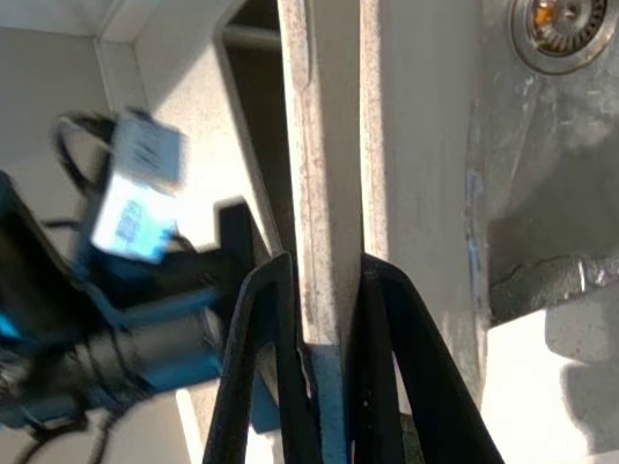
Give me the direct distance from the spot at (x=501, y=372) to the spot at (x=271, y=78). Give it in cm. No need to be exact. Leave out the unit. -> 46
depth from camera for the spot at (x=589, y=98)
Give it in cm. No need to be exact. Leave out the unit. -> 72
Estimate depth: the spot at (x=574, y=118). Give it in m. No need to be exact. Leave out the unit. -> 0.73
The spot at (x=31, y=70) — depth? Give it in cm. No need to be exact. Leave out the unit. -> 87
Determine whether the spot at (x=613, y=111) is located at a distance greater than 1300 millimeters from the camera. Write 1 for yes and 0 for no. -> 0
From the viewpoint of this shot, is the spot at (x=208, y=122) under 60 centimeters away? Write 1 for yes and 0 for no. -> 0
